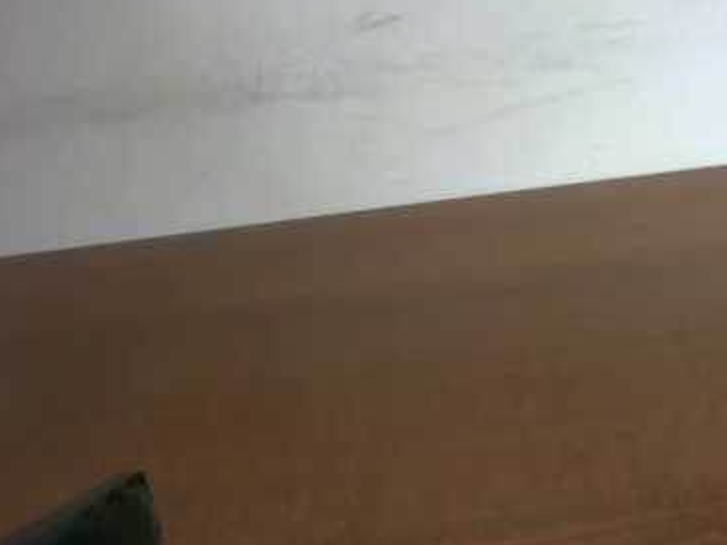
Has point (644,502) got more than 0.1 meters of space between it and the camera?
yes
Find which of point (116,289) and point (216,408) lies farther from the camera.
That's point (116,289).
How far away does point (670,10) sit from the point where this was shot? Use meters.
The camera is 0.521 meters from point (670,10).
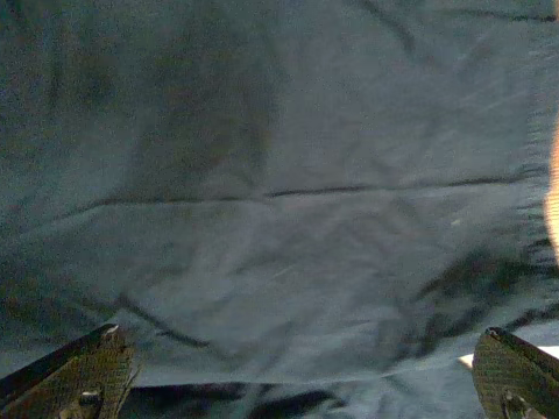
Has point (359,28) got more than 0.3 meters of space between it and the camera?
no
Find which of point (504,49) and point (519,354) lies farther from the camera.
That's point (504,49).
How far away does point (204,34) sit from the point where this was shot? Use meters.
The camera is 0.216 meters from point (204,34).
